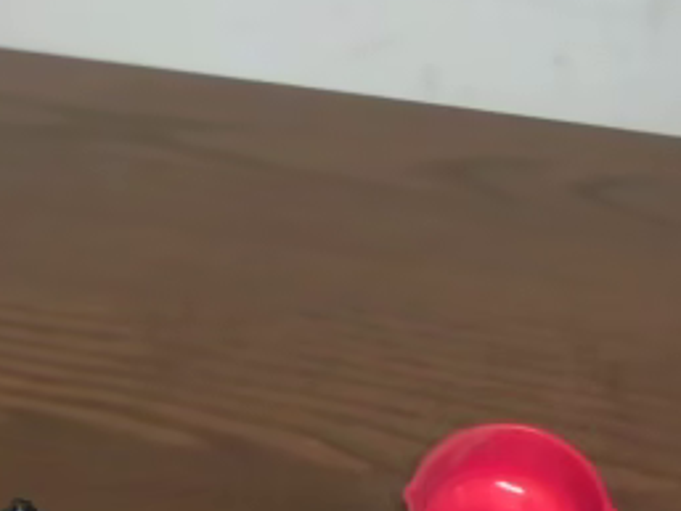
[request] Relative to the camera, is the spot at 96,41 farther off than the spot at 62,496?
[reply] Yes
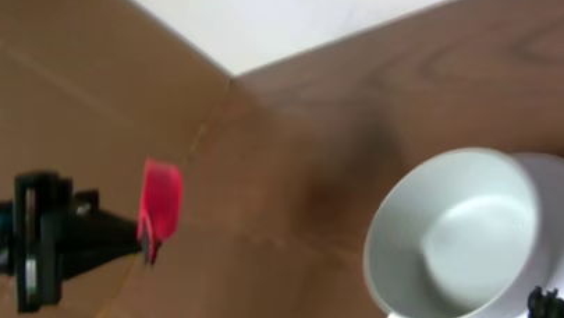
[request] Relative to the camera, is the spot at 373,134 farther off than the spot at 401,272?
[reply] Yes
